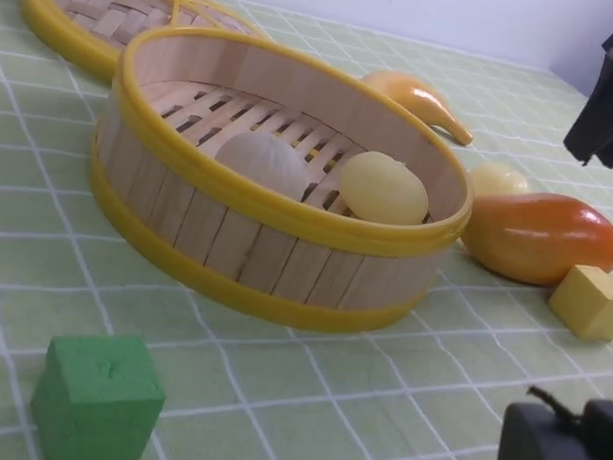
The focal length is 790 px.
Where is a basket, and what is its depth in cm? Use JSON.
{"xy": [321, 270], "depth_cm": 38.5}
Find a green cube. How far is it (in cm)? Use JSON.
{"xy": [98, 394], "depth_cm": 27.2}
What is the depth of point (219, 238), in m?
0.381
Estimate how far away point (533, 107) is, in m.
0.945
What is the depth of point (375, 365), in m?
0.404
